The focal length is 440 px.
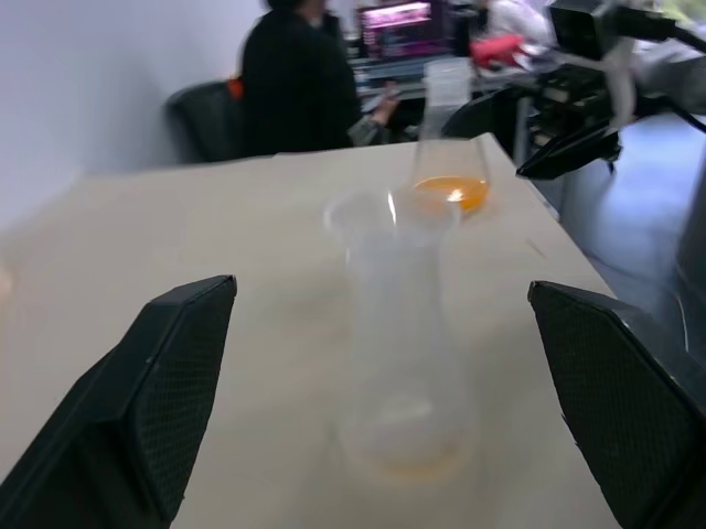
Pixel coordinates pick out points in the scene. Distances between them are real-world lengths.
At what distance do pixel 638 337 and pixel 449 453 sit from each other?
0.639 ft

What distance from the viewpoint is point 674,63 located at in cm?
32.1

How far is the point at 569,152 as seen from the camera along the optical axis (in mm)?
308

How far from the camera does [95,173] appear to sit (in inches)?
32.49

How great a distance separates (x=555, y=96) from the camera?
1.024 feet

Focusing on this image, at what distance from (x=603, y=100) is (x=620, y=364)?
0.293 m

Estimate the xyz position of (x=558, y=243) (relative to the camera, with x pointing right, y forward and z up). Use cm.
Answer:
(19.4, 40.7, 2.2)

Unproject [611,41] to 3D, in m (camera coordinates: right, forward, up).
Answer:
(0.166, 0.275, 0.145)

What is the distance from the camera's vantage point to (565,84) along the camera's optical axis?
0.308m

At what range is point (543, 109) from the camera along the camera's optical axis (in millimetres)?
320

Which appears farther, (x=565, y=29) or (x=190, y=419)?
(x=565, y=29)

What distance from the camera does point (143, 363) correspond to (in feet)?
0.203

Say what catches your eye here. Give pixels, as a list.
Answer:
- orange liquid (451, 194)
- person (298, 94)
- clear flask (448, 136)
- funnel (392, 211)

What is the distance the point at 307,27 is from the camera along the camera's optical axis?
92.1 cm

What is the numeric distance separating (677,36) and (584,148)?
81mm

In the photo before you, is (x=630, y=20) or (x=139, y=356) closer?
(x=139, y=356)

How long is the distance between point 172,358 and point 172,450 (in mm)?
14
